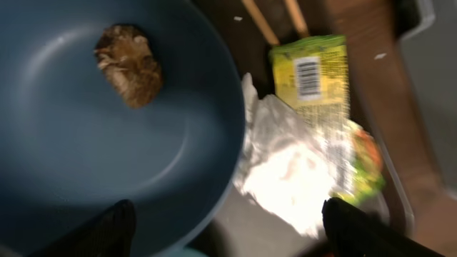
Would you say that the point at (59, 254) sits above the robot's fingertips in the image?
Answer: No.
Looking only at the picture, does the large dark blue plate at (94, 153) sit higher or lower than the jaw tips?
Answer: Higher.
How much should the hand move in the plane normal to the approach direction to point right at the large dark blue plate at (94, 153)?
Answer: Left: 11 cm / down: 3 cm.
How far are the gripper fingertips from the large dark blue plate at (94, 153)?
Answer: 15 cm.
